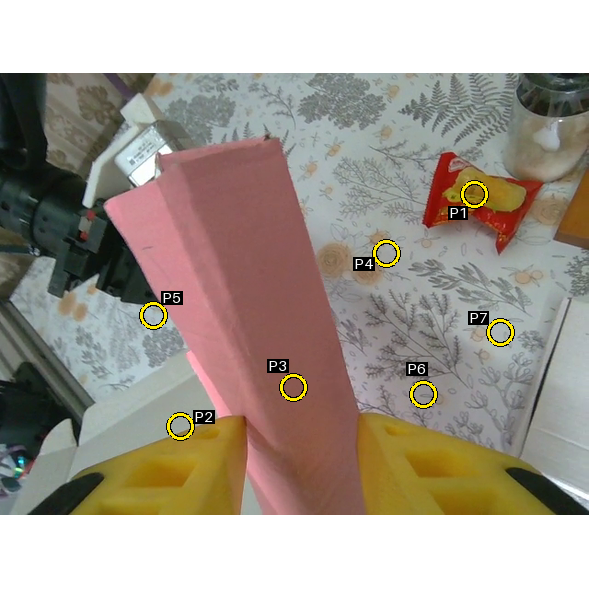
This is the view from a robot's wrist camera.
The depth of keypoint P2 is 0.241 m.
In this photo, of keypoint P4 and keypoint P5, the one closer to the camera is keypoint P4.
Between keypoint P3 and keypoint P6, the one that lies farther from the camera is keypoint P6.
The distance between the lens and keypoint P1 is 0.319 m.
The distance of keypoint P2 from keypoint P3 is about 0.188 m.
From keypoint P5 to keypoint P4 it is 0.310 m.
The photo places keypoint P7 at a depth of 0.309 m.
